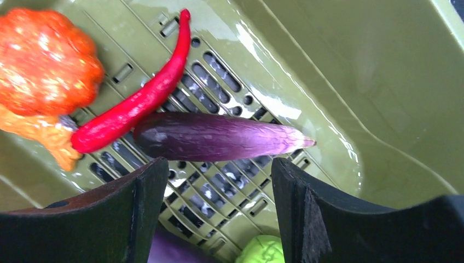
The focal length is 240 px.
[request] Which side of the fingers is the green tub near [382, 81] on, and how far over (cm)? Use signs: + is left.
[reply] -10.9
[request] Say whether the eggplant near [219, 137] is less than 3 cm from the pincer tips.
[reply] no
[request] What's the forward offset of the green tub near [382, 81] from the fingertips along the tool axis (cm)?
[reply] 4.2
